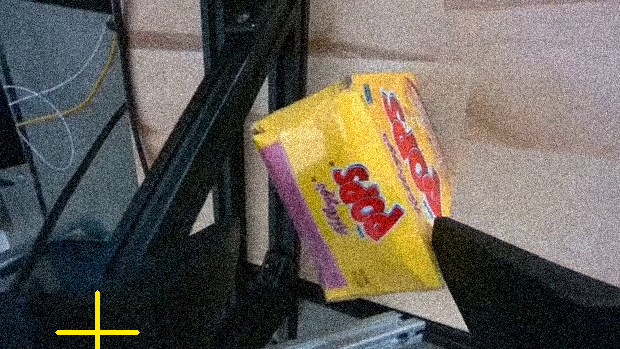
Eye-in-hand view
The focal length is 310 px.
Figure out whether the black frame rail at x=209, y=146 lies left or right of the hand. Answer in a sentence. For the black frame rail at x=209, y=146, it's left.
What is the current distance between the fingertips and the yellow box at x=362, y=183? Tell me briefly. 1.9 cm in a straight line.
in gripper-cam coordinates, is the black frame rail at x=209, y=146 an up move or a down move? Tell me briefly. Needs to go up.
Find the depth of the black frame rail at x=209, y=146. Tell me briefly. Maybe 14.0 cm.
